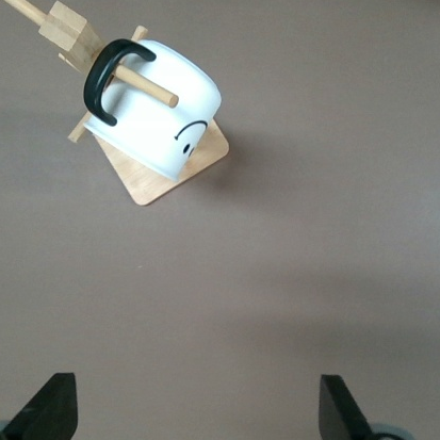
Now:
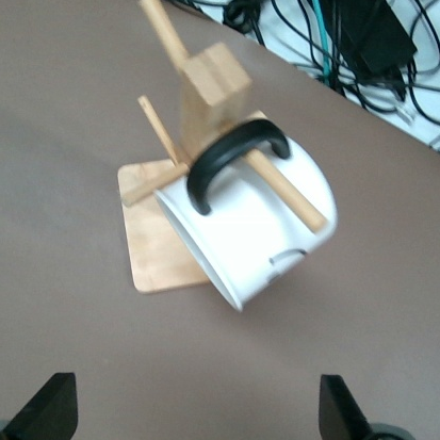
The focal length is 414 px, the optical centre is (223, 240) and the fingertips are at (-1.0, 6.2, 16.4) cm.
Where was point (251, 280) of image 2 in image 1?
[173, 159]
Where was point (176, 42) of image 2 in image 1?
[35, 11]
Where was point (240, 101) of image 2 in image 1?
[94, 35]
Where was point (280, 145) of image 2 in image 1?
[142, 52]
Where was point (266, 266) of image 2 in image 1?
[177, 144]
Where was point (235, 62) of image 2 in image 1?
[72, 11]
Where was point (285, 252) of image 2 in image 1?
[185, 127]
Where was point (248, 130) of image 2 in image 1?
[107, 53]
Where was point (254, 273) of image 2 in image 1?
[170, 153]
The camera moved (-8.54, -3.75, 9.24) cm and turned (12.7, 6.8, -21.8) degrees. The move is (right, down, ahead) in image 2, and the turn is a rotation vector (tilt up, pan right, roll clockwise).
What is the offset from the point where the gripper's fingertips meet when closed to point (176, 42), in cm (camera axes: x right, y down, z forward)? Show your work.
Same point in image 1: (35, 11)
Lens distortion: small
Without the rotation = (35, 11) rotated by (-12.7, -6.8, 21.8) degrees = (76, 53)
Parallax in x = 76 - 176 = -100 px
Pixels from centre = 76 - 223 = -147 px
Depth = (focal length * move right - pixels from centre * move ahead) / parallax = (414 * (-8.54) - (-147) * 9.24) / (-100) = (-3535.56 - (-1358.28)) / (-100) = -2177.28 / (-100) = 21.8 cm
Right of the camera ≈ -2.5 cm
Down from the camera ≈ -10.6 cm
From the fingertips = (right, down, depth) - fingertips = (-2.5, -10.6, 21.8) - (-1.0, 6.2, 16.4) = (-1.5, -16.8, 5.4) cm
Would the fingertips close on that exact spot? no
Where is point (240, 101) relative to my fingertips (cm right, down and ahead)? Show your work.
Same point in image 1: (94, 35)
Lens distortion: small
Without the rotation = (94, 35) rotated by (-12.7, -6.8, 21.8) degrees = (119, 94)
Parallax in x = 119 - 240 = -121 px
Pixels from centre = 119 - 223 = -104 px
Depth = (focal length * move right - pixels from centre * move ahead) / parallax = (414 * (-8.54) - (-104) * 9.24) / (-121) = (-3535.56 - (-960.96)) / (-121) = -2574.6 / (-121) = 21.3 cm
Right of the camera = (x - centre x) * depth / focal length = (240 - 223) * 21.3 / 414 = 0.9 cm
Down from the camera = (y - centre y) * depth / focal length = (101 - 240) * 21.3 / 414 = -7.2 cm
From the fingertips = (right, down, depth) - fingertips = (0.9, -7.2, 21.3) - (-1.0, 6.2, 16.4) = (1.9, -13.4, 4.9) cm
Would the fingertips close on that exact spot? no
